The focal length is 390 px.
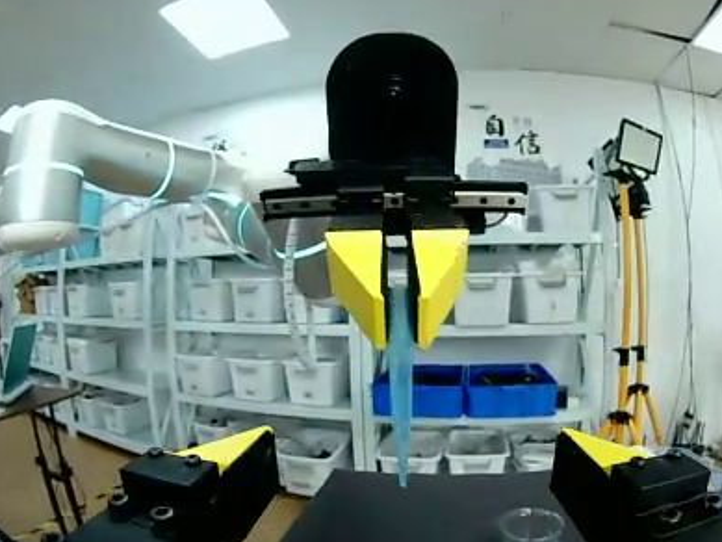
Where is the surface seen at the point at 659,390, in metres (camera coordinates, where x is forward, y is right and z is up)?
(1.858, 1.868, -0.746)

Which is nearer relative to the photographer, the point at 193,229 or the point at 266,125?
the point at 193,229

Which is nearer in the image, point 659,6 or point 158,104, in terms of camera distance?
point 659,6

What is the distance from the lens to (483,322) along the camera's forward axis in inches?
64.32

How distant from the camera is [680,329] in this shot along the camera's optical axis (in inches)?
72.87

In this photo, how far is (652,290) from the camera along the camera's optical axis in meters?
1.929

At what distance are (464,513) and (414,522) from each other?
76 mm

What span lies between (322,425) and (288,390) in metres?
0.282

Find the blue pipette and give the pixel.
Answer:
(401, 366)

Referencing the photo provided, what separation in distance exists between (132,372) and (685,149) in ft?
14.435

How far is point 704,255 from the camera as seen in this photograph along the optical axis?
6.069 feet

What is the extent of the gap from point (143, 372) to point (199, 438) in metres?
0.950

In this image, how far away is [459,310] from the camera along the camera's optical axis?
65.27 inches

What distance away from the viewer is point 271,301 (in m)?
2.031

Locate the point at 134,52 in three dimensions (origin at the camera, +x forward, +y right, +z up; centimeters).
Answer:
(198.9, -155.9, 144.8)

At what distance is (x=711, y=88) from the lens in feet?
5.843

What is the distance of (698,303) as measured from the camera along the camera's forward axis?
6.031 feet

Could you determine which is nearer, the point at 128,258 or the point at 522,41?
the point at 522,41
